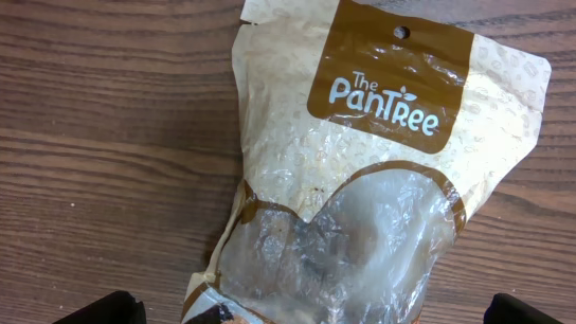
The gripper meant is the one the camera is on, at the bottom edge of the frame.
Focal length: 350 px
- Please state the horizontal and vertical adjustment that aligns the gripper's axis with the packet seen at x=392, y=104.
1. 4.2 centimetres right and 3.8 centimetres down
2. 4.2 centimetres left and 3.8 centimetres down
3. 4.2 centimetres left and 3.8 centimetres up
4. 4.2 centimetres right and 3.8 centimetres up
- 4
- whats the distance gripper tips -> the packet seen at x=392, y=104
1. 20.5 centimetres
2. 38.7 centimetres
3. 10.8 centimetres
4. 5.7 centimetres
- 3
